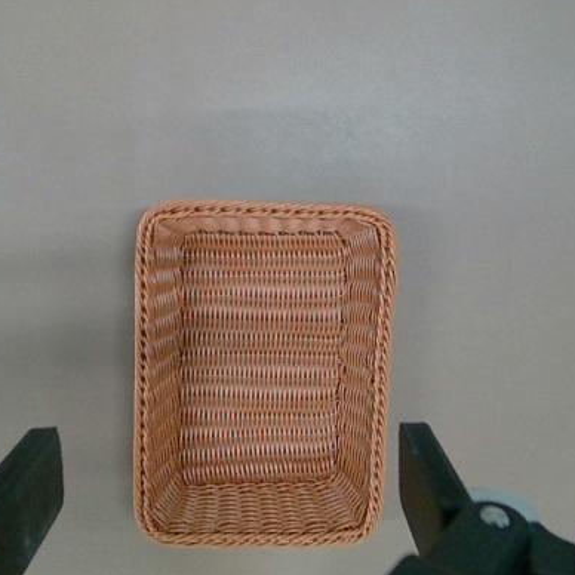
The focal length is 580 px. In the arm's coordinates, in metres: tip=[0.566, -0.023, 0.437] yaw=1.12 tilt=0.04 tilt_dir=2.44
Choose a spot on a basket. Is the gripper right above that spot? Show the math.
Basket: pixel (151, 372)
Spot straight below the gripper: (250, 252)
Gap right in the picture ~ -0.096 m
Gap up in the picture ~ -0.110 m
Picture right, in the arm's axes = (cos(yaw), sin(yaw)) = (cos(1.12), sin(1.12)) = (0.436, 0.900)
Picture up, in the arm's axes = (-sin(yaw), cos(yaw)) = (-0.900, 0.436)
Move = gap right * picture right + gap up * picture up = -0.096 * (0.436, 0.900) + (-0.110) * (-0.900, 0.436) = (0.057, -0.134) m
New position = tip + move = (0.566, -0.023) + (0.057, -0.134) = (0.623, -0.157) m
Distance to move = sqrt(0.057**2 + (-0.134)**2) = 0.146 m
Lined up (within 0.02 m)? 0.146 >= 0.02, so no
